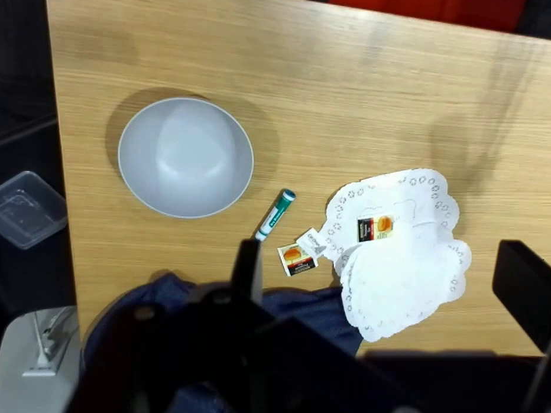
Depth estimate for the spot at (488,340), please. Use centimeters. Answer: 90.9 centimeters
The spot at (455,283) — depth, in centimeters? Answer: 81.3 centimeters
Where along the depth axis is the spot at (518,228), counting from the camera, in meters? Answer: 0.763 meters
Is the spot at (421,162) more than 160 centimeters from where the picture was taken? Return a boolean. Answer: false
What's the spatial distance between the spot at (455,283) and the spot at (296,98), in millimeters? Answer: 480 millimeters
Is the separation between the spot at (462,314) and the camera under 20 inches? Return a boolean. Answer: false
